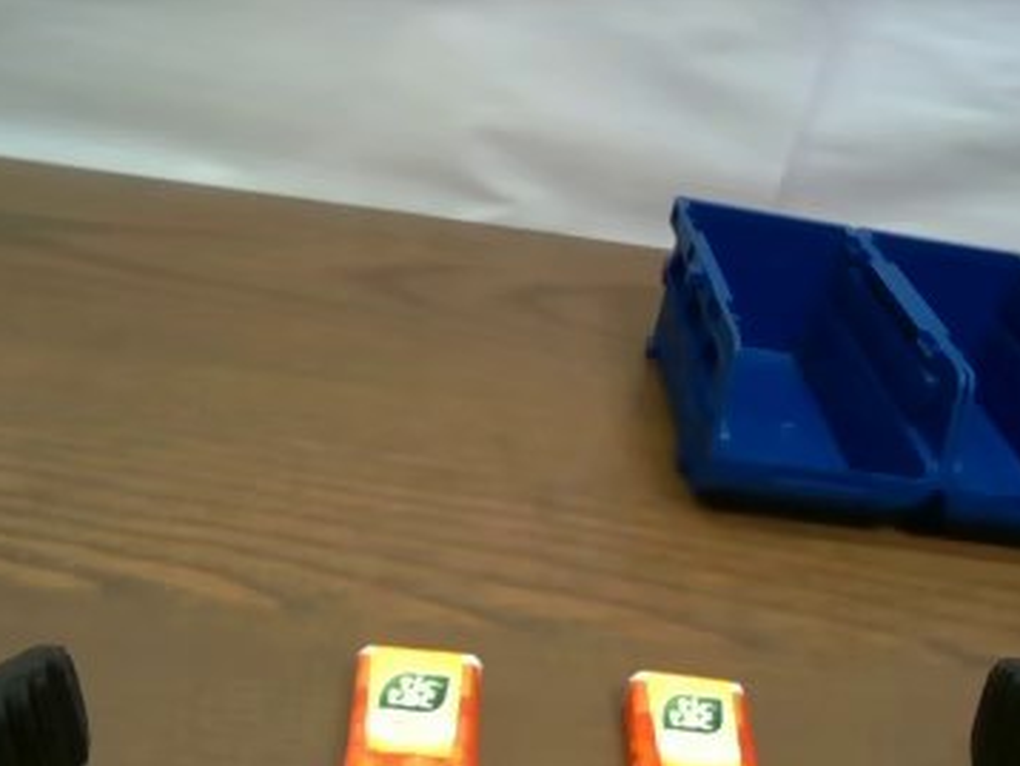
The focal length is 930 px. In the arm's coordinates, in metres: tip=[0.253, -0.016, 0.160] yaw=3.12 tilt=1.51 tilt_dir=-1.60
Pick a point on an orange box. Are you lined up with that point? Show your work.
Orange box: at (411, 736)
Going straight down, the gripper lands: below the picture
Offset right in the picture ≈ -0.009 m
Offset up in the picture ≈ 0.115 m
Picture right, in the arm's axes = (cos(yaw), sin(yaw)) = (cos(3.12), sin(3.12)) = (-1.000, 0.022)
Picture up, in the arm's axes = (-sin(yaw), cos(yaw)) = (-0.022, -1.000)
Move = offset right · picture right + offset up · picture up = -0.009 · (-1.000, 0.022) + 0.115 · (-0.022, -1.000) = (0.006, -0.115) m
New position = tip + move = (0.253, -0.016) + (0.006, -0.115) = (0.259, -0.131) m
Length of the move = √(0.006² + (-0.115)²) = 0.115 m
Lined up (within 0.02 m)? 0.115 ≥ 0.02, so no
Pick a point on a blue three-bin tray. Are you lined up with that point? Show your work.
Blue three-bin tray: at (933, 383)
Going straight down, the gripper lands: below the picture
Offset right in the picture ≈ 0.178 m
Offset up in the picture ≈ 0.276 m
Picture right, in the arm's axes = (cos(yaw), sin(yaw)) = (cos(3.12), sin(3.12)) = (-1.000, 0.022)
Picture up, in the arm's axes = (-sin(yaw), cos(yaw)) = (-0.022, -1.000)
Move = offset right · picture right + offset up · picture up = 0.178 · (-1.000, 0.022) + 0.276 · (-0.022, -1.000) = (-0.184, -0.272) m
New position = tip + move = (0.253, -0.016) + (-0.184, -0.272) = (0.069, -0.288) m
Length of the move = √((-0.184)² + (-0.272)²) = 0.328 m
Lined up (within 0.02 m)? 0.328 ≥ 0.02, so no
